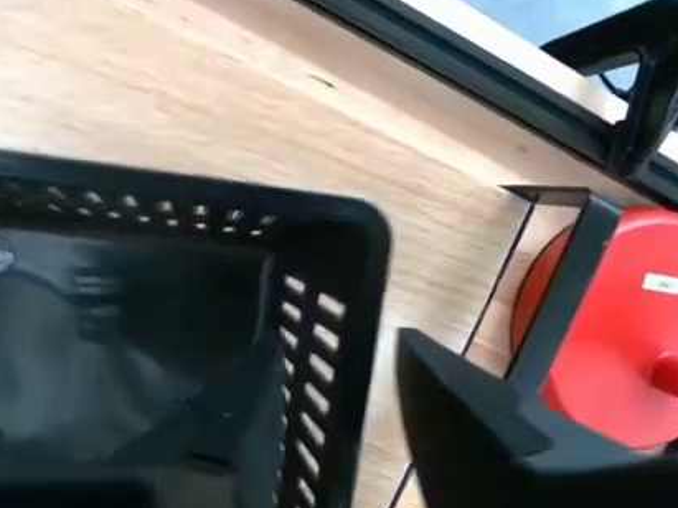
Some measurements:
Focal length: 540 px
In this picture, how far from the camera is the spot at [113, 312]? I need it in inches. About 9.9 in.
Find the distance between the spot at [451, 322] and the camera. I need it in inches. About 12.5 in.
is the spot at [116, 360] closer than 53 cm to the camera Yep.
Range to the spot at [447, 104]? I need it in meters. About 0.298 m.
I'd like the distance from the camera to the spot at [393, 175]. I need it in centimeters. About 29.6 cm.
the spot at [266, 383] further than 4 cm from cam Yep.
